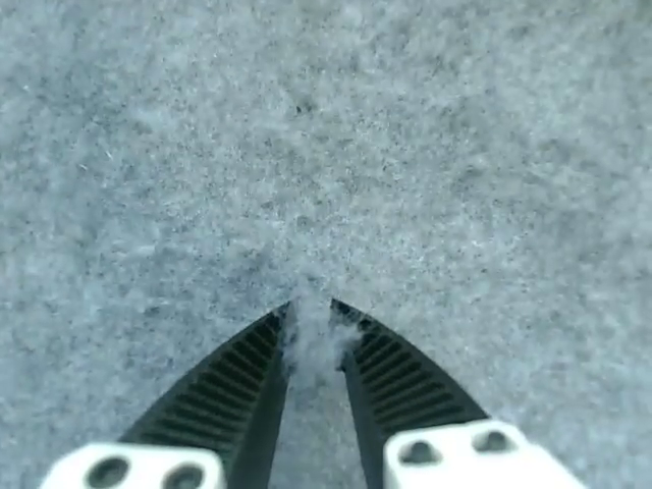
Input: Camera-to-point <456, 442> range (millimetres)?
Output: 77
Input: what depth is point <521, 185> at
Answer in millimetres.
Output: 127
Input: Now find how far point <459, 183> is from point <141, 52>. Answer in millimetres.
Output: 107
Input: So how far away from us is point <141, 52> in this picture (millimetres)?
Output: 146
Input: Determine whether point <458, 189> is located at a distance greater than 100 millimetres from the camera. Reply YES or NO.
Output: YES
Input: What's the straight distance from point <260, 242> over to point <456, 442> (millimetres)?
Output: 81
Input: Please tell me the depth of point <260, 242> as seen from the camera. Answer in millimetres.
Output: 138
